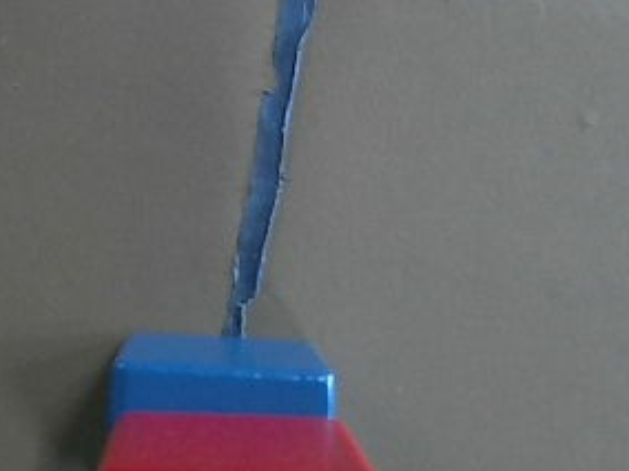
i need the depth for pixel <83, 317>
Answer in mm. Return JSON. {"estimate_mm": 272}
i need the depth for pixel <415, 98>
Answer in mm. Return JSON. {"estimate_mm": 280}
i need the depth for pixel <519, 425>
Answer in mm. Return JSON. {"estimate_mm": 287}
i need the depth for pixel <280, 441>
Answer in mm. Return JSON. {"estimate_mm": 205}
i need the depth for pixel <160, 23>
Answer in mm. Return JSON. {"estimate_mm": 271}
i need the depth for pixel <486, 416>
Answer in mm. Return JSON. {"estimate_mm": 286}
